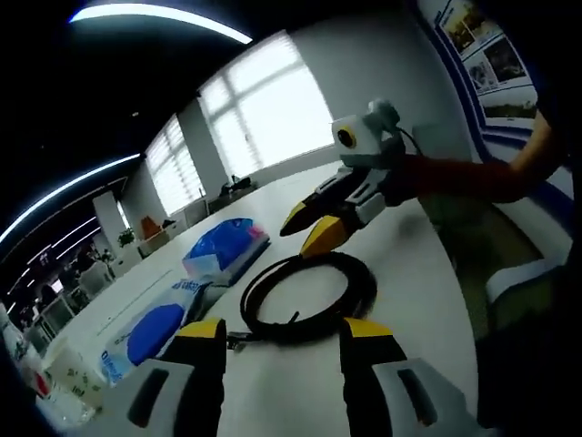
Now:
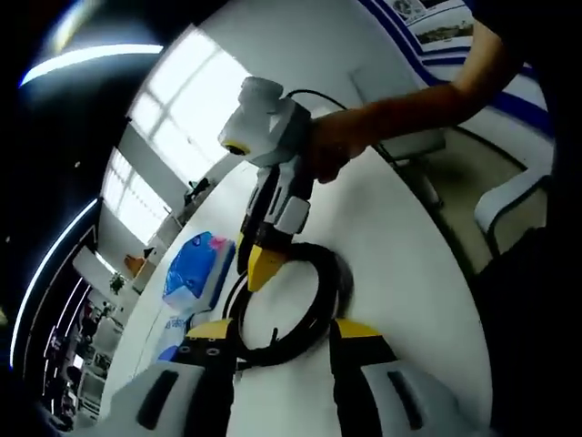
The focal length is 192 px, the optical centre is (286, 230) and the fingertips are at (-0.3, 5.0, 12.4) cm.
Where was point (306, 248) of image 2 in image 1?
[342, 257]
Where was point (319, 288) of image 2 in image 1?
[347, 289]
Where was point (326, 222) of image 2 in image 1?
[366, 243]
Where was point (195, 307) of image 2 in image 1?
[215, 277]
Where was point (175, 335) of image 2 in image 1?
[183, 296]
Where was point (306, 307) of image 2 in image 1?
[333, 300]
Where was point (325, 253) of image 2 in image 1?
[359, 265]
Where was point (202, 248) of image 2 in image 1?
[240, 230]
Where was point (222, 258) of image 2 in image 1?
[255, 246]
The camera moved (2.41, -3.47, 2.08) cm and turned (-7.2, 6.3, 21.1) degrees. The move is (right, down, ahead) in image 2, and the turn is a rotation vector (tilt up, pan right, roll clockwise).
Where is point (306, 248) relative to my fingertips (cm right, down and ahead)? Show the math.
Match in image 1: (342, 257)
Lens distortion: small
Corrected for the turn = (342, 257) rotated by (7.2, -6.3, -21.1) degrees = (321, 215)
Disparity in y = 215 - 248 = -33 px
Pixels from centre = 215 - 230 = -15 px
Depth = (focal length · move down - pixels from centre · move ahead) / disparity = (192 · (-3.47) - (-15) · 2.08) / (-33) = (-666.24 - (-31.2)) / (-33) = -635.04 / (-33) = 19.2 cm
Right of the camera = (x - centre x) · depth / focal length = (306 - 286) · 19.2 / 192 = 2.0 cm
Down from the camera = (y - centre y) · depth / focal length = (248 - 230) · 19.2 / 192 = 1.8 cm
From the fingertips = (right, down, depth) - fingertips = (2.0, 1.8, 19.2) - (-0.3, 5.0, 12.4) = (2.3, -3.2, 6.8) cm
Is that point where the fingertips would close? no
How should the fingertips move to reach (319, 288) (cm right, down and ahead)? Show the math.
Match in image 1: (347, 289)
Lens distortion: small
Corrected for the turn = (347, 289) rotated by (7.2, -6.3, -21.1) degrees = (336, 242)
Disparity in y = 242 - 288 = -46 px
Pixels from centre = 242 - 230 = 12 px
Depth = (focal length · move down - pixels from centre · move ahead) / disparity = (192 · (-3.47) - 12 · 2.08) / (-46) = (-666.24 - 24.96) / (-46) = -691.2 / (-46) = 15.0 cm
Right of the camera ≈ 2.6 cm
Down from the camera ≈ 4.7 cm
From the fingertips = (right, down, depth) - fingertips = (2.6, 4.7, 15.0) - (-0.3, 5.0, 12.4) = (2.9, -0.3, 2.6) cm
Is that point where the fingertips would close? no
